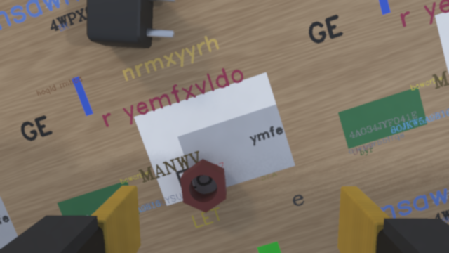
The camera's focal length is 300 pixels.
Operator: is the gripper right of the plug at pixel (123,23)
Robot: Yes.
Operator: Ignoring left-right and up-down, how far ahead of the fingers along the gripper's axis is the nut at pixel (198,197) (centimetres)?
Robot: 6.2 cm.
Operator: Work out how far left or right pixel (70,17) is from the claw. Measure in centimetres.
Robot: 10.0 cm to the left.
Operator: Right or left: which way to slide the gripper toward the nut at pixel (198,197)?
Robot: Left.
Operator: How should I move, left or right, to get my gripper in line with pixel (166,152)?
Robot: Left.
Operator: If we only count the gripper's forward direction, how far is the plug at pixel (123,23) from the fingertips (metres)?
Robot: 0.047 m.
